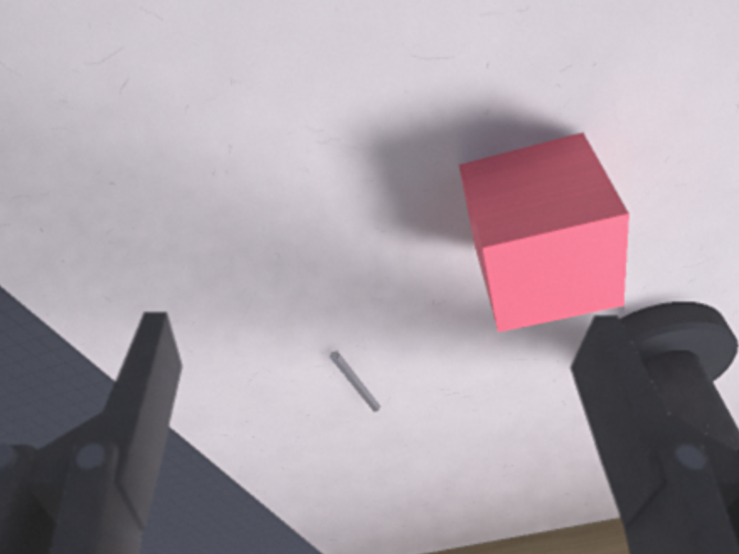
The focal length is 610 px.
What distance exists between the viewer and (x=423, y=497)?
1.867 ft

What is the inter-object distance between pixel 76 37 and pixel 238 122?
0.07m

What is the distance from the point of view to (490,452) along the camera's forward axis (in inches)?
20.20

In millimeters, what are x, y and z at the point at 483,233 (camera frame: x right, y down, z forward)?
(49, -19, 263)

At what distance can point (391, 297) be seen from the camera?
1.196 feet

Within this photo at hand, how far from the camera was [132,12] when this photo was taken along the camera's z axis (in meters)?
0.23

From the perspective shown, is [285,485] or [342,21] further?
[285,485]

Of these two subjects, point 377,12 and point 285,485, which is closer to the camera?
point 377,12

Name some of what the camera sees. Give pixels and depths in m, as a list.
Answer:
- cube (547,231): 0.254 m

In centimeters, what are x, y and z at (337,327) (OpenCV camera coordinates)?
(-2.0, 3.2, 38.1)

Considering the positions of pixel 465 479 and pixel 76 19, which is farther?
pixel 465 479

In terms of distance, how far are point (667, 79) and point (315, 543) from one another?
1.789ft

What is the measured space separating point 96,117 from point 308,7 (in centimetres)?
10.6

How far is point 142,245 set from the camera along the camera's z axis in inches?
12.62

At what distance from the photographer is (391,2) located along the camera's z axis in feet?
0.79

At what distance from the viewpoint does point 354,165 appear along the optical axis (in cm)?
29.4

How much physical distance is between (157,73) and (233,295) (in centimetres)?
14.0

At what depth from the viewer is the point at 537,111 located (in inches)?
11.04
